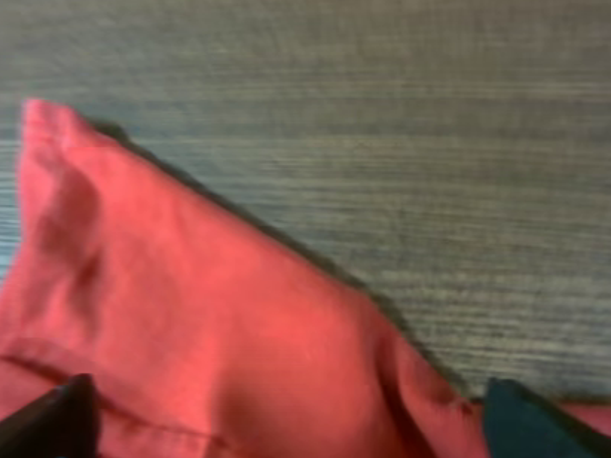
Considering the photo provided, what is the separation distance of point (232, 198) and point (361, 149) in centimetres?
4.1

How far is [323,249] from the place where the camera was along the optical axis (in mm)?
133

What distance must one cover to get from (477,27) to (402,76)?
1.04 inches

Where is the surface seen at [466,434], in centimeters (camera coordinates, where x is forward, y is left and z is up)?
(11.1, -3.7, -4.7)

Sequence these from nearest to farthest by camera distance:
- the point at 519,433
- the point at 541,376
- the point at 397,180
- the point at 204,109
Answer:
the point at 519,433, the point at 541,376, the point at 397,180, the point at 204,109

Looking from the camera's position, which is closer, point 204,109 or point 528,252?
point 528,252

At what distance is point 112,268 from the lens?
14.2 cm

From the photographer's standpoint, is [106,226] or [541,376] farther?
[106,226]

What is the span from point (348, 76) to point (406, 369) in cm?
8.6

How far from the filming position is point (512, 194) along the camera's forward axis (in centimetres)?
12.6

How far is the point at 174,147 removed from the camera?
15.4 centimetres

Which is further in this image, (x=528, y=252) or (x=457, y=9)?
(x=457, y=9)

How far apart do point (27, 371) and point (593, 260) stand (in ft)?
0.51

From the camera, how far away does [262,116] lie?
0.491ft

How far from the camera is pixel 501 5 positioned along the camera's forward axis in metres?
0.14

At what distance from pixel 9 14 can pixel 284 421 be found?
190mm

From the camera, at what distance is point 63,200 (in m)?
0.15

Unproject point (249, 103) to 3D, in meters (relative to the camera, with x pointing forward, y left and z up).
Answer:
(0.152, 0.018, 0.040)

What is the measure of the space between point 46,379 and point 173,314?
43 millimetres

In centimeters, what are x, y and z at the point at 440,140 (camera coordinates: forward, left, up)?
(13.4, -3.8, 2.5)

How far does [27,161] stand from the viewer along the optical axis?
161 millimetres

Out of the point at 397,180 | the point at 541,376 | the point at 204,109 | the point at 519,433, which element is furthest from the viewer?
the point at 204,109

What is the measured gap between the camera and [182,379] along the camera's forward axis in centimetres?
12.7
